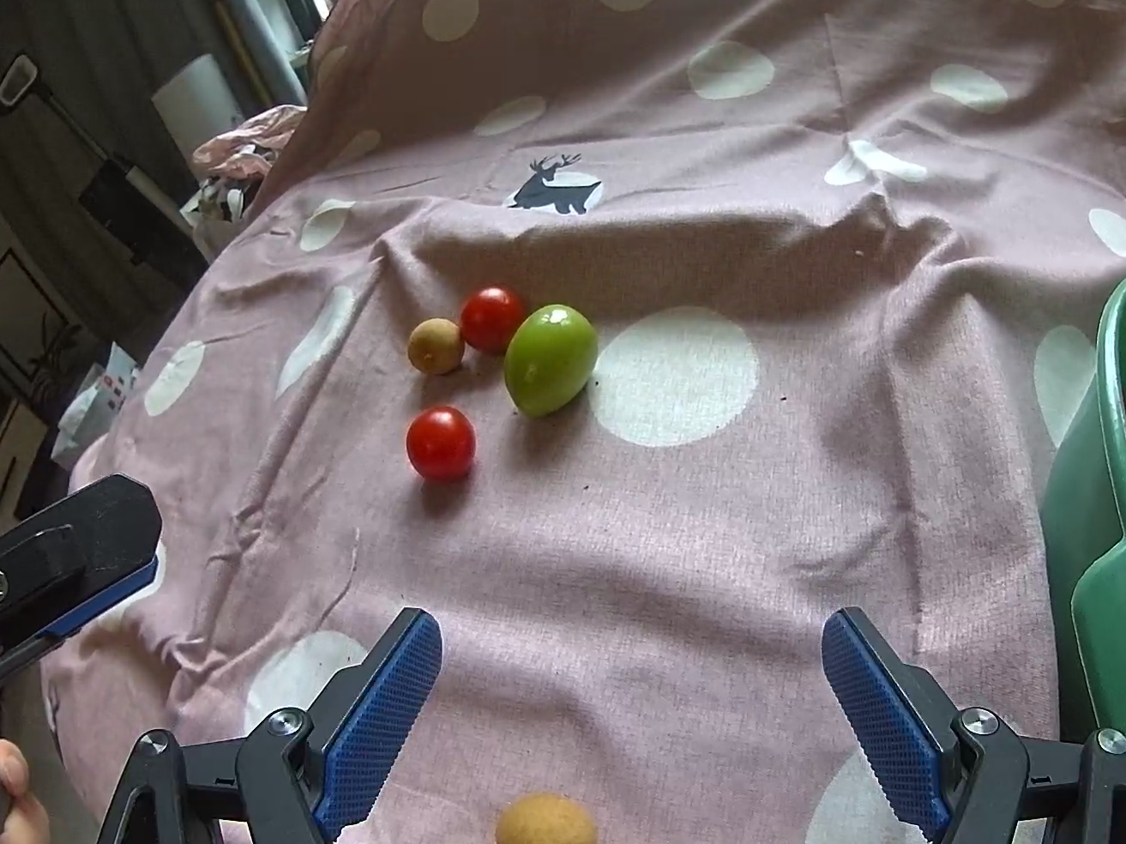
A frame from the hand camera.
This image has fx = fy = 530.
Question: If the true camera distance of the yellow-green fruit @ column 544, row 833 were mistakenly recorded as the distance of the green fruit @ column 554, row 349, would the recorded value for the green fruit @ column 554, row 349 be too high or too low? Return JSON.
Answer: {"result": "too low"}

Question: Sorting items by how far they are from the camera, farthest first, does the yellow-green fruit @ column 544, row 833 come after the green fruit @ column 554, row 349? Return JSON.
Answer: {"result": "yes"}

Question: Which has less clearance from the photo's top edge, the tan round fruit @ column 435, row 349 or the yellow-green fruit @ column 544, row 833? Return JSON.
Answer: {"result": "the tan round fruit"}

